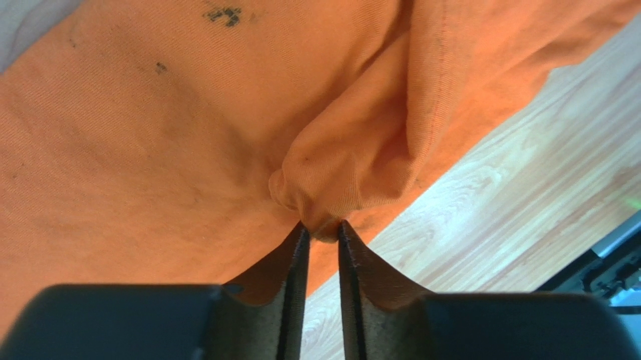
Q: What distance along the pointing axis separates the jaws from the orange cloth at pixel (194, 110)? Answer in centimeters.
A: 1.4 centimetres
Q: For the next grasp on the orange cloth, shift left or shift right?
A: Left
